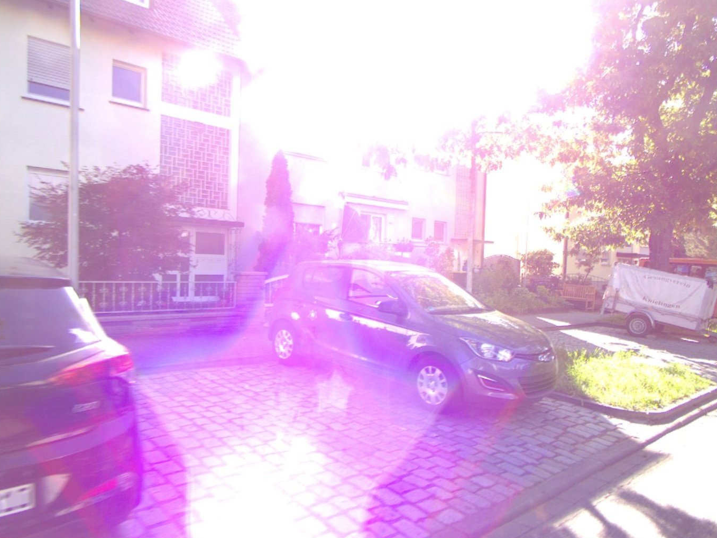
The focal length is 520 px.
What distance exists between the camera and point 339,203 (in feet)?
58.4

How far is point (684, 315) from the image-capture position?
42.1 ft

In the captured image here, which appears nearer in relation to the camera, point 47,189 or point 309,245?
point 47,189

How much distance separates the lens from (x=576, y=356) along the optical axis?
25.9ft

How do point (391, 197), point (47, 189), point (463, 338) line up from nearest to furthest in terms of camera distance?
point (463, 338) → point (47, 189) → point (391, 197)

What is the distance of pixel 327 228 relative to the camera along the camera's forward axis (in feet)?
57.2

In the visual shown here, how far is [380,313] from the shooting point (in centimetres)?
611

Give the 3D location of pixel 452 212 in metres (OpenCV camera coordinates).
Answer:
(3.84, -2.25, 22.24)

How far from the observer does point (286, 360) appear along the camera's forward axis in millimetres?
7211

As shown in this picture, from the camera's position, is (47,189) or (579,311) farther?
(579,311)

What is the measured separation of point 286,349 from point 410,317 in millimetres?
2190

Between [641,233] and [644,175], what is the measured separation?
110 inches

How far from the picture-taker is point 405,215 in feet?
66.4

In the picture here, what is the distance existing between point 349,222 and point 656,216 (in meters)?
8.78

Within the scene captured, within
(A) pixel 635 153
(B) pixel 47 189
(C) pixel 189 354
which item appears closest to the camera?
(C) pixel 189 354

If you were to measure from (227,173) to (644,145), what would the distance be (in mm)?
12116

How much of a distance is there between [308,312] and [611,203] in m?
11.4

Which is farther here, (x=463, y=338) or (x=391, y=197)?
(x=391, y=197)

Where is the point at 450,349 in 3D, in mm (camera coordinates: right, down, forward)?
(926, 789, 5436)

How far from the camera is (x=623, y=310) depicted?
13729 mm

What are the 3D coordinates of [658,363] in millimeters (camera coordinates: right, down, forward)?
(4476, 1371, 8264)

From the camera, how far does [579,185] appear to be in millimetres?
15730

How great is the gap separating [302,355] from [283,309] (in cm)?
68
